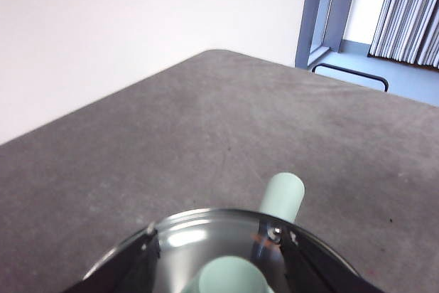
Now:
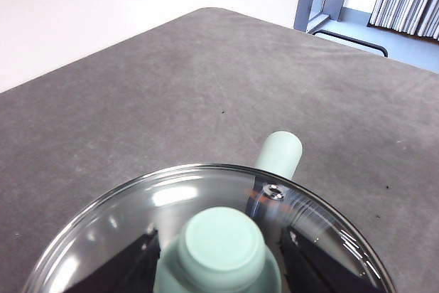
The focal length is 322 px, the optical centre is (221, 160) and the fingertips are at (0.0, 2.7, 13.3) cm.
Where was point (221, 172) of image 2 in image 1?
[228, 217]
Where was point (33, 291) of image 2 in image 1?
out of view
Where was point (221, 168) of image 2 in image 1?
[228, 212]
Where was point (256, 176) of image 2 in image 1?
[260, 219]
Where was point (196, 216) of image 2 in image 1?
[207, 265]
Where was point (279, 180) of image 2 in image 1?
[282, 223]
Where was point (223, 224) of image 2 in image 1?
[231, 273]
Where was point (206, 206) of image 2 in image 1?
[215, 253]
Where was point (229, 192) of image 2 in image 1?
[237, 236]
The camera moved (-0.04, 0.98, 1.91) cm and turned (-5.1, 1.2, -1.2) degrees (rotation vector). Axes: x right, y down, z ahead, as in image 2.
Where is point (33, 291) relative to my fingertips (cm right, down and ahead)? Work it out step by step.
Same point in image 1: out of view, so can't triangulate
Depth by eye ≈ 13.5 cm
Right of the camera = (x - centre x) · depth / focal length = (33 - 221) · 13.5 / 322 = -7.9 cm
Down from the camera = (y - centre y) · depth / focal length = (291 - 160) · 13.5 / 322 = 5.5 cm
Offset = (right, down, depth) - fingertips = (-7.9, 5.5, 13.5) - (0.0, 2.7, 13.3) = (-7.9, 2.8, 0.2) cm
Is that point where the fingertips would close? no
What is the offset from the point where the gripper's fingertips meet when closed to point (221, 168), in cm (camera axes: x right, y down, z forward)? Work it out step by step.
Same point in image 1: (228, 212)
Lens distortion: small
Without the rotation = (228, 212) rotated by (5.1, -1.2, 1.2) degrees = (220, 183)
Parallax in y = 183 - 168 = 15 px
Pixels from centre = 183 - 160 = 23 px
Depth = (focal length · move down - pixels from centre · move ahead) / parallax = (322 · 0.98 - 23 · 1.91) / 15 = (315.56 - 43.93) / 15 = 271.63 / 15 = 18.1 cm
Right of the camera = (x - centre x) · depth / focal length = (221 - 221) · 18.1 / 322 = 0.0 cm
Down from the camera = (y - centre y) · depth / focal length = (168 - 160) · 18.1 / 322 = 0.4 cm
Offset = (right, down, depth) - fingertips = (0.0, 0.4, 18.1) - (0.0, 2.7, 13.3) = (0.0, -2.3, 4.8) cm
Is that point where the fingertips would close? no
